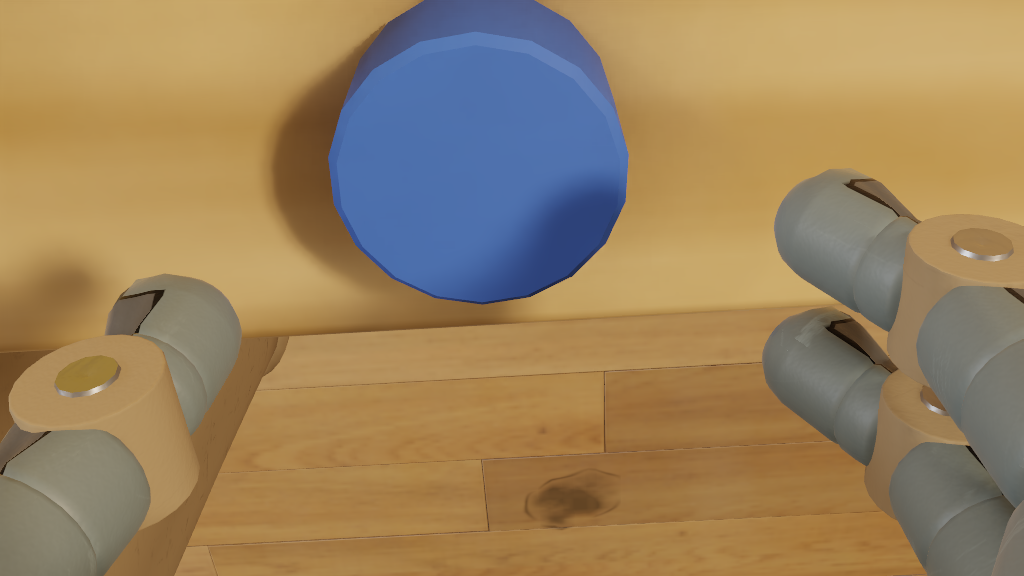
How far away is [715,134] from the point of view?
0.571ft

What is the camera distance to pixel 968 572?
8.8 cm

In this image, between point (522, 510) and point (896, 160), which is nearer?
point (896, 160)

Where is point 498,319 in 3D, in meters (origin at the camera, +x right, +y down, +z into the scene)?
(-0.003, 0.007, 0.197)

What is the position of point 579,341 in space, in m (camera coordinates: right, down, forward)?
(0.085, 0.067, 1.190)

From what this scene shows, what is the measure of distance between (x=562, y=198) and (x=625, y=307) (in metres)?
0.049

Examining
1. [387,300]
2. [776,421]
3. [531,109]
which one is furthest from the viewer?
[776,421]

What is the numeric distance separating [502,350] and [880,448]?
1.093 m

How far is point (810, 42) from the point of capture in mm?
165

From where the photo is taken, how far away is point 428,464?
130.1 centimetres

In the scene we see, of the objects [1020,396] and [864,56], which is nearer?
[1020,396]

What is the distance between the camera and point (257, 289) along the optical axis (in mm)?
191

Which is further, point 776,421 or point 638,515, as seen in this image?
point 638,515

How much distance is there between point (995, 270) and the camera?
0.292 feet

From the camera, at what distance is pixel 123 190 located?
0.587 feet

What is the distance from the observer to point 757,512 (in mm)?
1357

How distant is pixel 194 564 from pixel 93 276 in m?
1.340

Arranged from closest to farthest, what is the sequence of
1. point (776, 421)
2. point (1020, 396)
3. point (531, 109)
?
point (1020, 396)
point (531, 109)
point (776, 421)

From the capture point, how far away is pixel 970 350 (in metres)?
0.084

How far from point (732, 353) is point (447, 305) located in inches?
41.47

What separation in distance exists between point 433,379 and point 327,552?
0.363 meters

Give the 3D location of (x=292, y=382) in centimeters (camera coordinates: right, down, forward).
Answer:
(-28.3, 12.2, 122.0)
